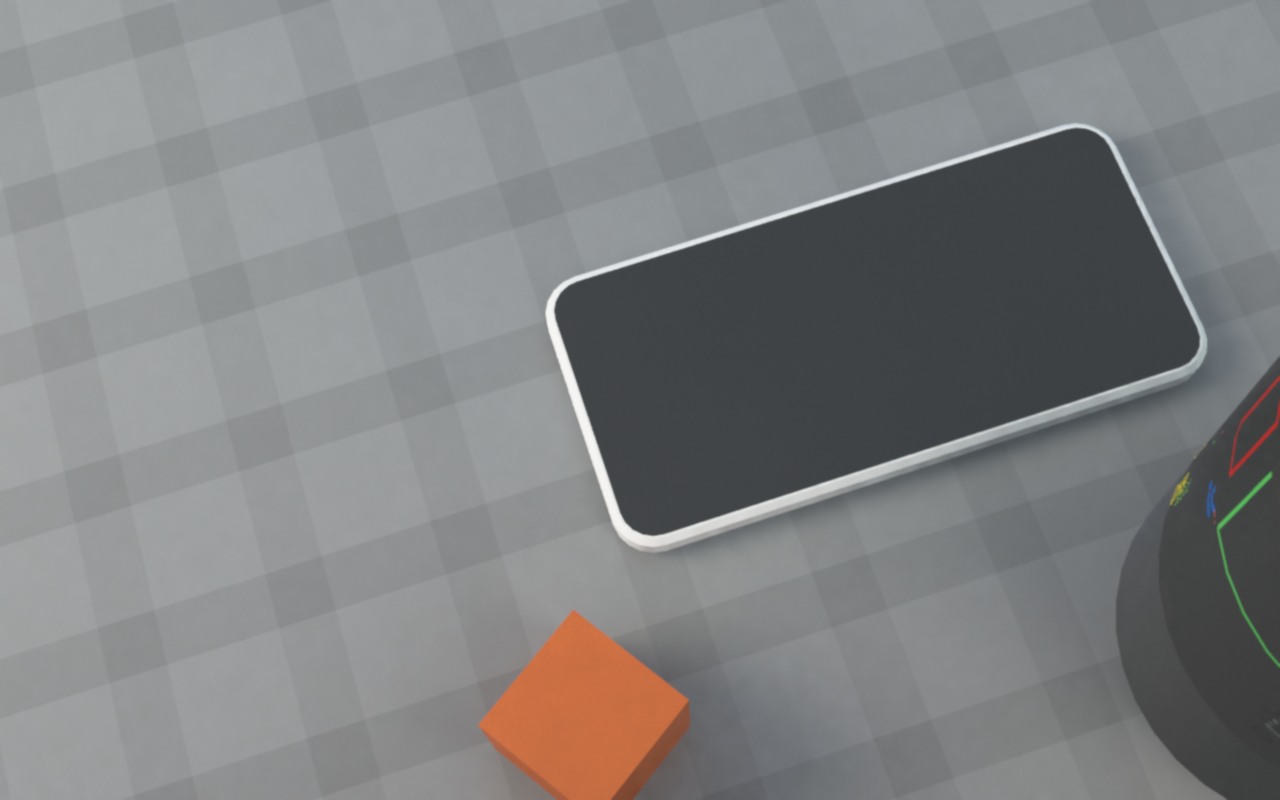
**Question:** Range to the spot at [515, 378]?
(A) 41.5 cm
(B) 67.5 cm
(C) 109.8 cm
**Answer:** (A)

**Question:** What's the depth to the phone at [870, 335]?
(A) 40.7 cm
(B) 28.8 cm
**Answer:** (A)

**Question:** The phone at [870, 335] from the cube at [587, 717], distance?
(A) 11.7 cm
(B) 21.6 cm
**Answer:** (A)

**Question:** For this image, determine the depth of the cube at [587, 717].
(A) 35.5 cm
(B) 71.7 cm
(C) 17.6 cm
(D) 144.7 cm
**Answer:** (A)

